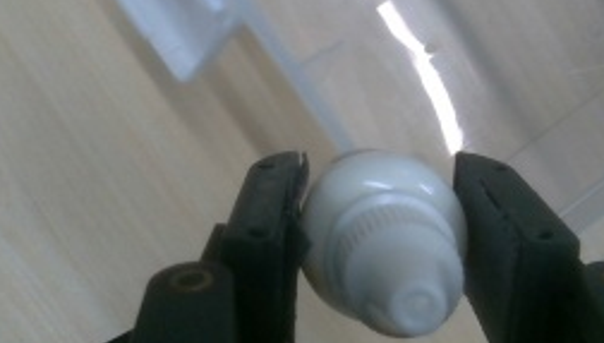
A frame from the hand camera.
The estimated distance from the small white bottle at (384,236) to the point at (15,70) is 25.1 cm.
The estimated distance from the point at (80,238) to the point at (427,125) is 18.7 cm.
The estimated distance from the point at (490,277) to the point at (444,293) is 1.3 cm.
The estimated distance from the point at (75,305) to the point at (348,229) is 23.5 cm.
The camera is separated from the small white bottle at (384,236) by 7.8 cm.
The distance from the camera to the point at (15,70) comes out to 26.6 cm.
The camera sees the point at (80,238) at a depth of 27.1 cm.
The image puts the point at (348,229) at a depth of 8.2 cm.
